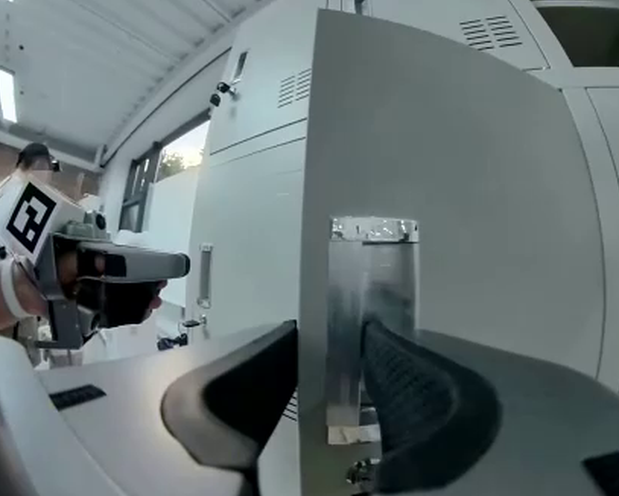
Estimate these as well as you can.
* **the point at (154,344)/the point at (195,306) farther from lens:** point at (154,344)
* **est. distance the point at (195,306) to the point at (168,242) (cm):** 212
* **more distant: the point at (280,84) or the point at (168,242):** point at (168,242)
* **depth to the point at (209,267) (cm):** 39
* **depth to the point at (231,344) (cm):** 8
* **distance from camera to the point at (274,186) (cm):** 32
